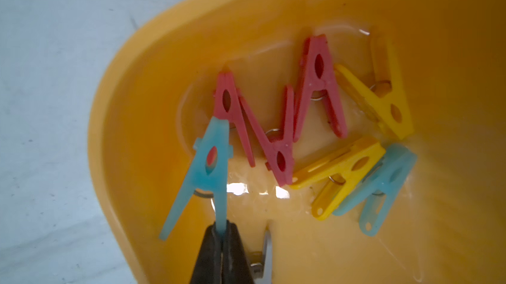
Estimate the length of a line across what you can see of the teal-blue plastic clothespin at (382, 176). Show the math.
Real size ~ 4.7 cm
Edge pixels: (362, 210), (402, 145)
Apparent size = sqrt((402 - 362)**2 + (210 - 145)**2) = 76 px
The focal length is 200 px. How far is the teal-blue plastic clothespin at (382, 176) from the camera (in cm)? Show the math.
Distance = focal length * real size / apparent size = 200 * 4.7 / 76 = 12.4 cm
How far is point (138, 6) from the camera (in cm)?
11.6
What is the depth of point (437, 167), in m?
0.12
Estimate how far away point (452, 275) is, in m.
0.14
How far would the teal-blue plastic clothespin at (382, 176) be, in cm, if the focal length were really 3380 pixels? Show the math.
Distance = focal length * real size / apparent size = 3380 * 4.7 / 76 = 209.0 cm
